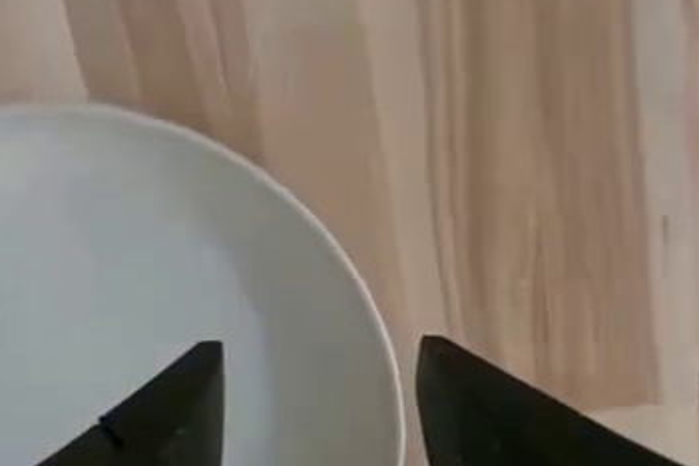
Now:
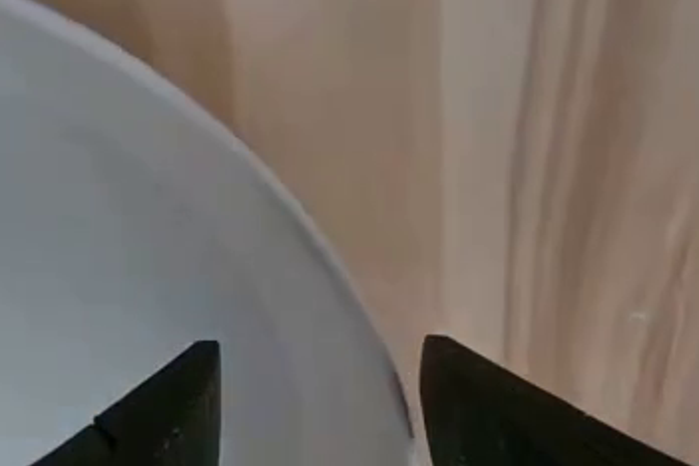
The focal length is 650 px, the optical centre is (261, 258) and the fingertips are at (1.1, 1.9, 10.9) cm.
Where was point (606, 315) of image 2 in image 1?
[504, 282]
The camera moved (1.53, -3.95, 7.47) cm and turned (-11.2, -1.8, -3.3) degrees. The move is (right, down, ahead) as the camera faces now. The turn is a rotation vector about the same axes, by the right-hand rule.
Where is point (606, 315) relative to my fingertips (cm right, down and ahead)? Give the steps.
Match in image 1: (504, 282)
Lens distortion: small
Corrected for the turn = (504, 282) rotated by (11.2, 1.8, 3.3) degrees = (532, 169)
Parallax in y = 169 − 315 = -146 px
Pixels from centre = 169 − 258 = -89 px
Depth = (focal length × move down − pixels from centre × move ahead) / parallax = (650 × (-3.95) − (-89) × 7.47) / (-146) = (-2567.5 − (-664.83)) / (-146) = -1902.67 / (-146) = 13.0 cm
Right of the camera = (x − centre x) × depth / focal length = (606 − 261) × 13.0 / 650 = 6.9 cm
Down from the camera = (y − centre y) × depth / focal length = (315 − 258) × 13.0 / 650 = 1.1 cm
Offset = (right, down, depth) − fingertips = (6.9, 1.1, 13.0) − (1.1, 1.9, 10.9) = (5.8, -0.8, 2.1) cm
Would the fingertips close on that exact spot? no
